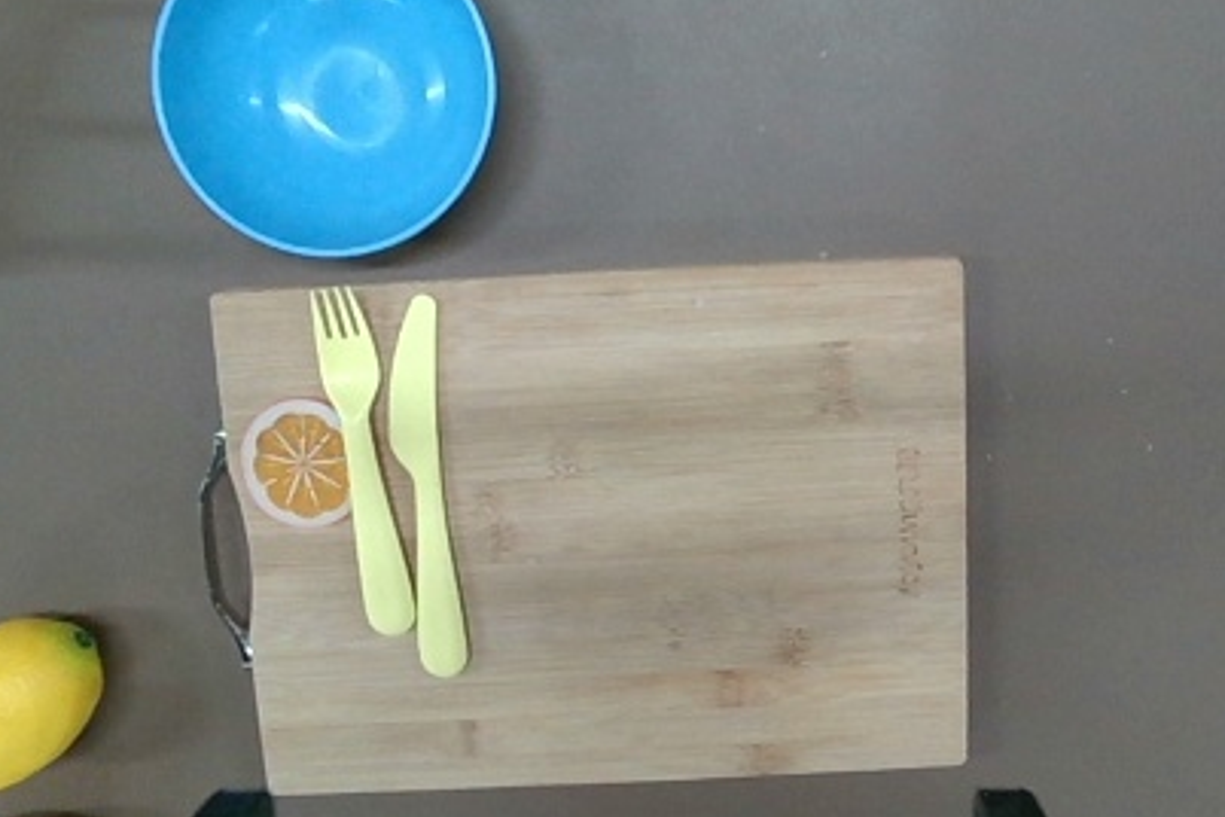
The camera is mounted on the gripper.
Turned upside down by a half turn, would the image show the orange at <297, 449> in its left half?
a: no b: yes
a
The orange at <297, 449> gets reached by a sideways scan starting at the image centre if the scan goes which way, left or right?
a: right b: left
b
